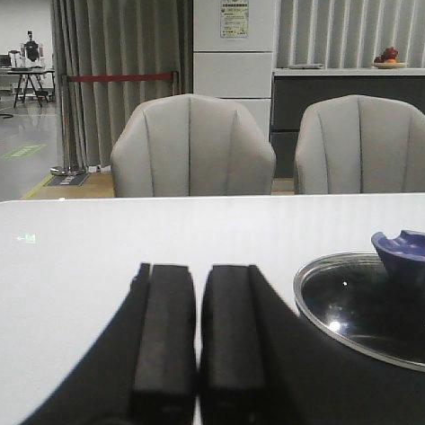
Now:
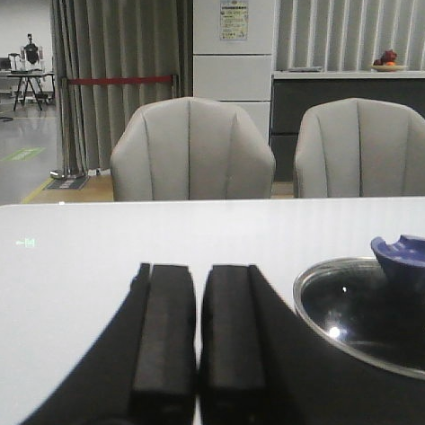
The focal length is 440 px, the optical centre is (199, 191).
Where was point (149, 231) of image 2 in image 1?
[150, 227]
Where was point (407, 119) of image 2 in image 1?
[408, 116]
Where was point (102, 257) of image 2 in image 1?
[103, 252]
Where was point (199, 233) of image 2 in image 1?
[200, 229]
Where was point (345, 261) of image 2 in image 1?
[346, 255]
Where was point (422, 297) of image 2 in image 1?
[423, 291]
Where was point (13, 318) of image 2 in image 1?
[13, 313]
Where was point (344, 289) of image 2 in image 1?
[345, 284]
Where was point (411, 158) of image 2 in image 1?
[412, 155]
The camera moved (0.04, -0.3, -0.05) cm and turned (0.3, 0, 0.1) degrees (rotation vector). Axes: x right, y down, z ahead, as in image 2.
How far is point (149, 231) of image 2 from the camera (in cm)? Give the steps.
Match in image 1: (150, 227)
Lens distortion: small
Corrected for the turn = (150, 227) rotated by (-0.3, 0, -0.1) degrees = (150, 229)
Parallax in y = 229 - 231 = -2 px, too small to triangulate
Depth by eye ~ 74.0 cm
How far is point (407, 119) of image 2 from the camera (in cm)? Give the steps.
Match in image 1: (408, 116)
Lens distortion: small
Corrected for the turn = (408, 116) rotated by (-0.3, 0, -0.1) degrees = (408, 118)
Parallax in x = 408 - 407 = 1 px, too small to triangulate
Depth by eye ~ 134.1 cm
